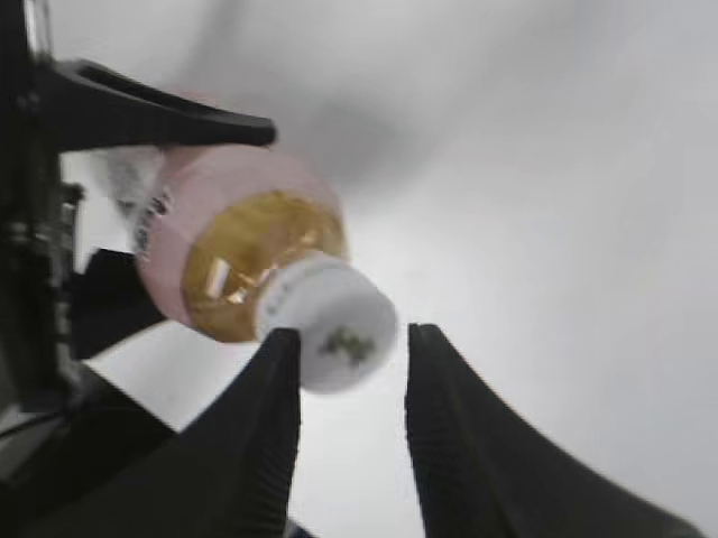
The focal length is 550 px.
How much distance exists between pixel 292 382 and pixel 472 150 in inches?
8.57

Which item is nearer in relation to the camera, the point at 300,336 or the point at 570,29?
the point at 300,336

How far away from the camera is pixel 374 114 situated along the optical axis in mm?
294

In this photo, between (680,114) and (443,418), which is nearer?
(443,418)

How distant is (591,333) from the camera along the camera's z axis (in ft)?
0.98

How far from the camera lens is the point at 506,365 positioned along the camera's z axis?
1.012 ft

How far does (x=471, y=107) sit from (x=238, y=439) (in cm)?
24.6

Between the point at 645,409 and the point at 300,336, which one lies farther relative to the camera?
the point at 645,409

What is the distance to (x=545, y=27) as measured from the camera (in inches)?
10.94

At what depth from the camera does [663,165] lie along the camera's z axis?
0.927ft

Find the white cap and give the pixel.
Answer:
(338,325)

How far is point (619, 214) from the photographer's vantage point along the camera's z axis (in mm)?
289

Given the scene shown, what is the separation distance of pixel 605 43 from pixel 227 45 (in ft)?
0.64

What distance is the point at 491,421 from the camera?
0.08 m

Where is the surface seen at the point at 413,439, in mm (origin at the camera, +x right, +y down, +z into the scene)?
(10, 38, 111)

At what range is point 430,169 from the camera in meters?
0.30

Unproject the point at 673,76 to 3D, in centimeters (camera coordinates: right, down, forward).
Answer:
(15.5, -8.5, 27.5)

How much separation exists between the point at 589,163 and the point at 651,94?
43 mm
